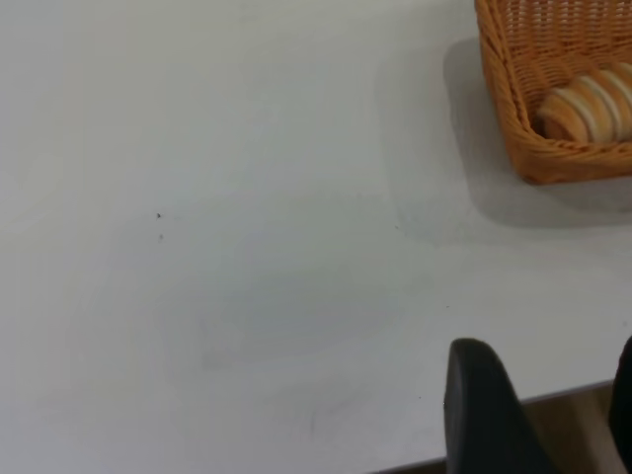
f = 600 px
Prompt: Estimate depth: the spot at pixel (566, 60). Answer in inches. No need to be exact. Number only.
Response: 21

Prompt: How far away from the viewer does the spot at pixel (614, 34) sit? Answer in inches. No need to be exact. Number only.
Response: 21

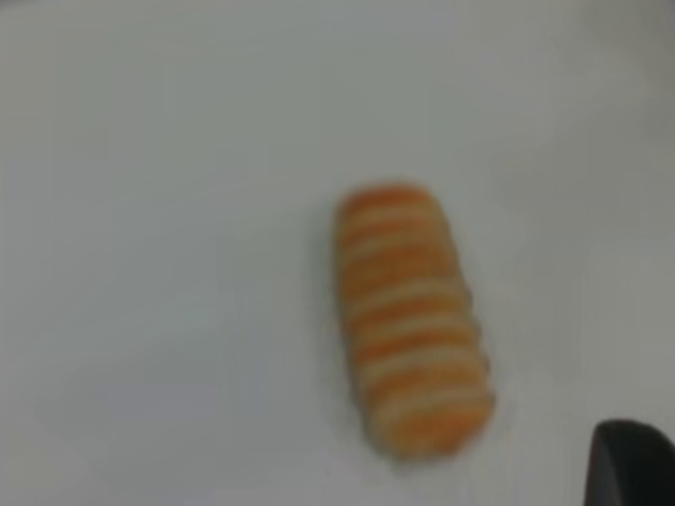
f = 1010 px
Prompt: Estimate depth: the spot at pixel (108, 458). Answer in inches. No need to be exact. Number only.
Response: 19

Prompt: How far away from the viewer does the spot at pixel (435, 138) sit? Answer in inches. No need to be exact. Number only.
Response: 23

